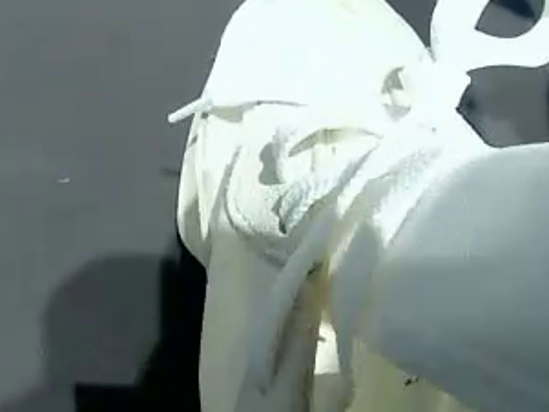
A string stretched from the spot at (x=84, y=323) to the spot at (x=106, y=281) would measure 0.8 inches.
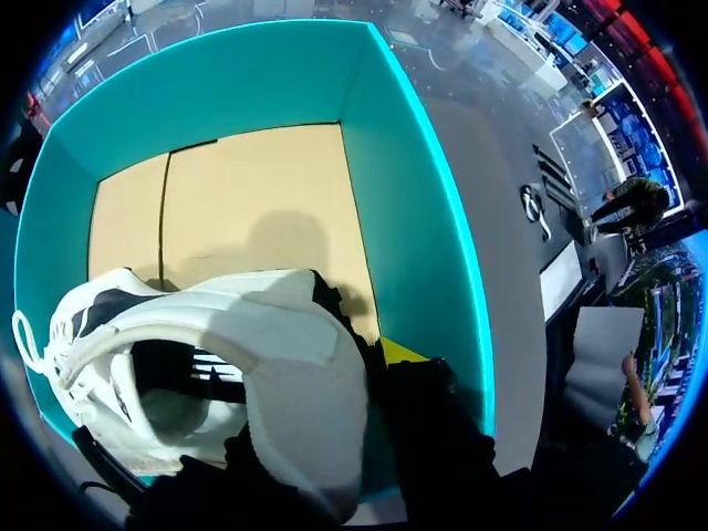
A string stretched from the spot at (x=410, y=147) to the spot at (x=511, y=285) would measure 10.0 inches.
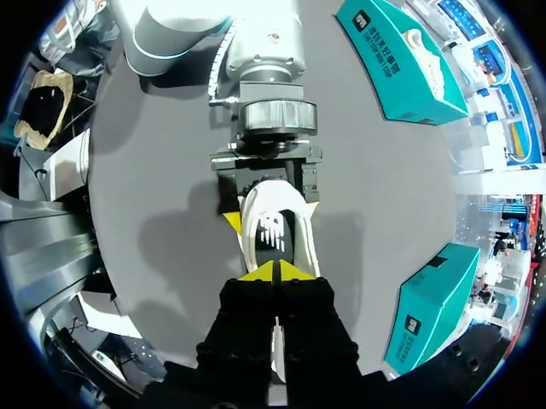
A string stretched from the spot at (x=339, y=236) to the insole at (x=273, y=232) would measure 5.2 inches.
